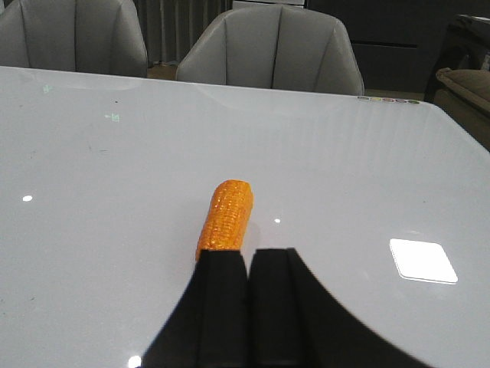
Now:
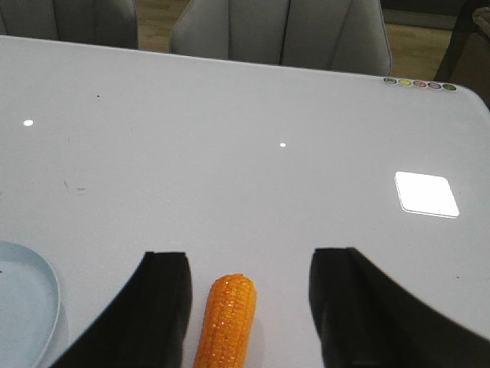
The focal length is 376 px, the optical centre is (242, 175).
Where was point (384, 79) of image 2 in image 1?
[358, 97]
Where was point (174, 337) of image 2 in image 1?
on the gripper
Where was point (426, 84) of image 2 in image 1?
[394, 100]
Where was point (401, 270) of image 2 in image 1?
[376, 199]
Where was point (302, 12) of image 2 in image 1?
[286, 54]
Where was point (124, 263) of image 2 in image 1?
[141, 190]
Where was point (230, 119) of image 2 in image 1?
[229, 116]
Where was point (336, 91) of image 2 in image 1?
[318, 103]
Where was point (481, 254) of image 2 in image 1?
[445, 191]
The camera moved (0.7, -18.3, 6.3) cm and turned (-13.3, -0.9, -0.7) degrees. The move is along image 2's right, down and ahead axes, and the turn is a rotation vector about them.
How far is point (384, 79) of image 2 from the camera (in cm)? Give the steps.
In image 1: (358, 97)
Lens distortion: small
Corrected for the turn = (358, 97) rotated by (13.3, 0.9, 0.7) degrees = (376, 0)
Disparity in y = 0 - 79 = -79 px
Pixels from centre = 0 - 175 = -175 px
Depth = (focal length × move down - pixels from centre × move ahead) / disparity = (376 × (-18.3) - (-175) × 6.3) / (-79) = (-6880.8 - (-1102.5)) / (-79) = -5778.3 / (-79) = 73.1 cm
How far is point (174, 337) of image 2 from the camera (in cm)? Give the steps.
In image 1: it moves with the camera, so can't triangulate
Depth by eye ≈ 8.3 cm
